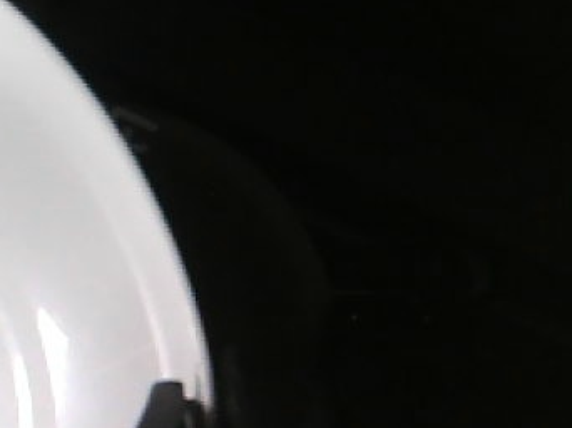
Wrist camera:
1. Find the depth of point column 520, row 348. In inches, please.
Depth: 7.5 in.
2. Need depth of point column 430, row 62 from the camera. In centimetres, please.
It's about 19.7 cm away.
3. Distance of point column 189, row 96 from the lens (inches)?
Depth: 7.9 in.
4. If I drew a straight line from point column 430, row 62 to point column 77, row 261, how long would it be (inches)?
Around 4.0 in.
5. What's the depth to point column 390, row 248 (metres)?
I'd say 0.196 m.
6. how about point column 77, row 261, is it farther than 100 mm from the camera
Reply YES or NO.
YES
